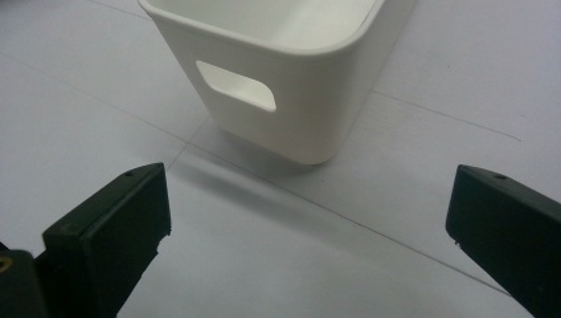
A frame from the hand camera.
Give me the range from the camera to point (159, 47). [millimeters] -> ~251 mm
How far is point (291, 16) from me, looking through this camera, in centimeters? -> ~24.0 cm
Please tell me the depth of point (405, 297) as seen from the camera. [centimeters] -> ~14.4 cm
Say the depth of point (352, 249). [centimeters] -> ~15.7 cm
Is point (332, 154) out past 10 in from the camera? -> no
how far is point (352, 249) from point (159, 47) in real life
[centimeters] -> ~22.7 cm
